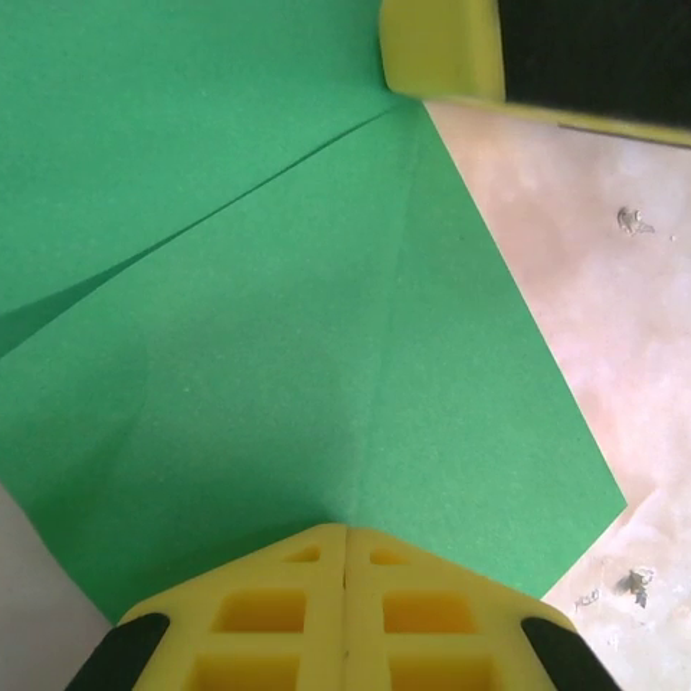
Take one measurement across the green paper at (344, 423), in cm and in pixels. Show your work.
Actual span: about 9.3 cm
Edges: (80, 584), (528, 312)
Span in the image = sqrt((528 - 80)^2 + (584 - 312)^2) = 524 px
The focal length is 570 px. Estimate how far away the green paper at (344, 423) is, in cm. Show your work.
Distance = focal length * actual span / span in the image = 570 * 9.3 / 524 = 10.1 cm
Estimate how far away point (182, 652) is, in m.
0.058
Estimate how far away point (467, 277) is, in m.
0.111
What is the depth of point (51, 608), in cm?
7.8
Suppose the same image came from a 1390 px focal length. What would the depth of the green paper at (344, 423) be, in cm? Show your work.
Distance = focal length * actual span / span in the image = 1390 * 9.3 / 524 = 24.7 cm
